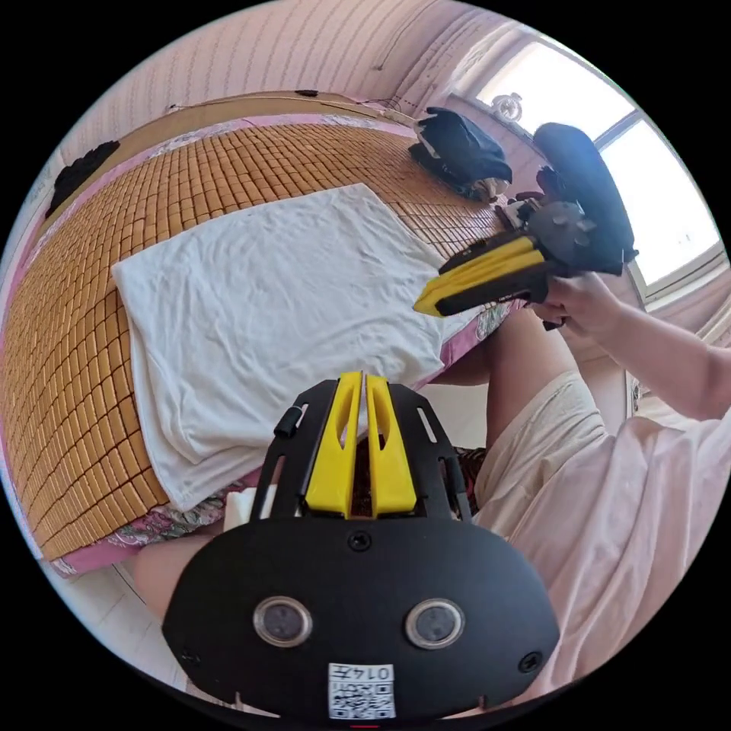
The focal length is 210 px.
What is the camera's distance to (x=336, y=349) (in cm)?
25.2

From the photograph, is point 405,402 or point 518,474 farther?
point 518,474

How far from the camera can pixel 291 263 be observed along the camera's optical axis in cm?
26.1

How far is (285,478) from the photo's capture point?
65 mm

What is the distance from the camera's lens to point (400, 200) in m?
0.388

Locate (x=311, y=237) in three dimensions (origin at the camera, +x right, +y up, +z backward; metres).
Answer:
(-0.088, 0.205, -0.283)

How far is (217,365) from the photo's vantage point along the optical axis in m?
0.198

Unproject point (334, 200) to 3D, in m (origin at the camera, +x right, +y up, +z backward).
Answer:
(-0.063, 0.312, -0.314)

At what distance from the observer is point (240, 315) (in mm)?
221

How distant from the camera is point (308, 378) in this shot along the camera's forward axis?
0.232 metres

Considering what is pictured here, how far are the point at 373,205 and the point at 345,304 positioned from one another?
227 mm

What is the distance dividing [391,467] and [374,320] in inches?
9.07

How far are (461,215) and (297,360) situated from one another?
588 millimetres

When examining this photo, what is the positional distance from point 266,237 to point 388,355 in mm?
248

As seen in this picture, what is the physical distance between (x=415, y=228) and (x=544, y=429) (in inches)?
16.78

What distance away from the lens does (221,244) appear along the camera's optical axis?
22.9cm

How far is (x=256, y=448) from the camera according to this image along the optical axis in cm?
19.9

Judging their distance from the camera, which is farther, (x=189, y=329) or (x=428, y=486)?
(x=189, y=329)

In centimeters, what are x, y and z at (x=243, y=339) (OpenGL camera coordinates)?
(-14.2, 3.6, -21.6)

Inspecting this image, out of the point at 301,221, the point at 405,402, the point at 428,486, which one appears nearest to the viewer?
the point at 428,486

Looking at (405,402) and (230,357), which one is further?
(230,357)

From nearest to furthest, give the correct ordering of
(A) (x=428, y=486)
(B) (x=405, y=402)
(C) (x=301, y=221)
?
(A) (x=428, y=486) < (B) (x=405, y=402) < (C) (x=301, y=221)

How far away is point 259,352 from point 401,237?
11.74 inches
